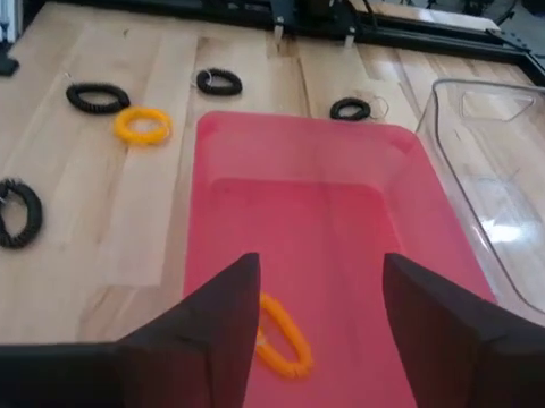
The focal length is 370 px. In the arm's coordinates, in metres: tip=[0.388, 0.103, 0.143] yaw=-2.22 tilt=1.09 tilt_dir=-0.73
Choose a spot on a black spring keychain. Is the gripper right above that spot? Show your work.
Black spring keychain: at (9, 241)
Where the gripper would land: (265, 402)
Offset right in the picture ≈ -0.188 m
Offset up in the picture ≈ 0.092 m
Picture right, in the arm's axes = (cos(yaw), sin(yaw)) = (cos(-2.22), sin(-2.22)) = (-0.605, -0.797)
Picture up, in the arm's axes = (-sin(yaw), cos(yaw)) = (0.797, -0.605)
Move = offset right · picture right + offset up · picture up = -0.188 · (-0.605, -0.797) + 0.092 · (0.797, -0.605) = (0.187, 0.094) m
New position = tip + move = (0.388, 0.103) + (0.187, 0.094) = (0.575, 0.197) m
Distance to move = √(0.187² + 0.094²) = 0.209 m
Lined up (within 0.02 m)? 0.209 ≥ 0.02, so no
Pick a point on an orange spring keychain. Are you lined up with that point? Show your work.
Orange spring keychain: at (294, 370)
Where the gripper would land: (265, 402)
Offset right in the picture ≈ 0.018 m
Offset up in the picture ≈ 0.020 m
Picture right, in the arm's axes = (cos(yaw), sin(yaw)) = (cos(-2.22), sin(-2.22)) = (-0.605, -0.797)
Picture up, in the arm's axes = (-sin(yaw), cos(yaw)) = (0.797, -0.605)
Move = offset right · picture right + offset up · picture up = 0.018 · (-0.605, -0.797) + 0.020 · (0.797, -0.605) = (0.005, -0.026) m
New position = tip + move = (0.388, 0.103) + (0.005, -0.026) = (0.393, 0.077) m
Distance to move = √(0.005² + (-0.026)²) = 0.026 m
Lined up (within 0.02 m)? 0.026 ≥ 0.02, so no
